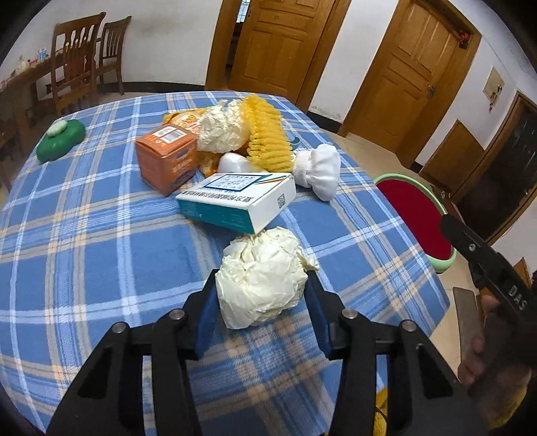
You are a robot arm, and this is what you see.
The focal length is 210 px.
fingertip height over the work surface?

I'd estimate 2.5 cm.

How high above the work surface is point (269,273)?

It's 5.4 cm up.

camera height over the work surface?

The camera is at 14.6 cm.

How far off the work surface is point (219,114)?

Its height is 6.4 cm.

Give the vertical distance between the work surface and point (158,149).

Its height is 4.9 cm.

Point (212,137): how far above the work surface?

It's 4.4 cm up.

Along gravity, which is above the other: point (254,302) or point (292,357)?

It's point (254,302).

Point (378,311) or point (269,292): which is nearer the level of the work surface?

Point (378,311) is lower.

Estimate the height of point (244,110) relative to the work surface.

Its height is 6.9 cm.

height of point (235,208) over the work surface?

Its height is 5.8 cm.

